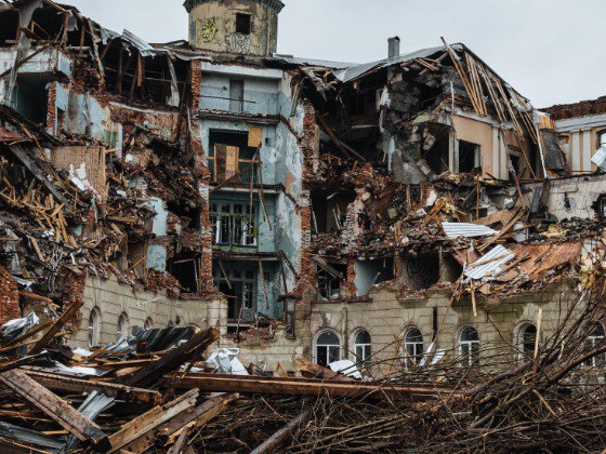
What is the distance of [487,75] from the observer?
131 ft

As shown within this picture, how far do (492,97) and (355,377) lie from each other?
29240mm

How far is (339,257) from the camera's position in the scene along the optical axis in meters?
35.8

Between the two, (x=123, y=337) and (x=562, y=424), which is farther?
(x=123, y=337)

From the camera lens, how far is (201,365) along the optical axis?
1129cm

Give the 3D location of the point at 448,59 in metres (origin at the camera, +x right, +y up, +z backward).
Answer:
(4.83, 5.54, -38.79)

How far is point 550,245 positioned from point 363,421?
19.1 m

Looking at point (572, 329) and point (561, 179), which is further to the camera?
point (561, 179)

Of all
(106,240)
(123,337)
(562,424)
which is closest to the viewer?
(562,424)

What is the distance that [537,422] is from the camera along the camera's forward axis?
9537 mm

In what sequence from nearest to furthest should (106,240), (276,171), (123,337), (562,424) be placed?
1. (562,424)
2. (123,337)
3. (106,240)
4. (276,171)

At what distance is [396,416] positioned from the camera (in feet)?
33.4

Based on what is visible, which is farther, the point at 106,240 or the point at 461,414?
the point at 106,240

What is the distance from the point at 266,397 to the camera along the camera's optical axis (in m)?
10.8

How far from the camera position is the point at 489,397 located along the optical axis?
10.1 m

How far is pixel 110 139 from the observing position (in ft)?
114

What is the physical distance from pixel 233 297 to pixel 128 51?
28.7 ft

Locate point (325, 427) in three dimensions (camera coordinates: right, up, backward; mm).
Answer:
(198, -1764, -10338)

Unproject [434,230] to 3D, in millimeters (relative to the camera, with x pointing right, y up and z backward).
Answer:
(3622, -104, -32207)

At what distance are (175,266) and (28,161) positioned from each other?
29.6ft

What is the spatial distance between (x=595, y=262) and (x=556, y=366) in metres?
15.9

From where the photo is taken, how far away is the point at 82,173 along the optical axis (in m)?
30.9

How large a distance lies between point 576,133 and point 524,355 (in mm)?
34848
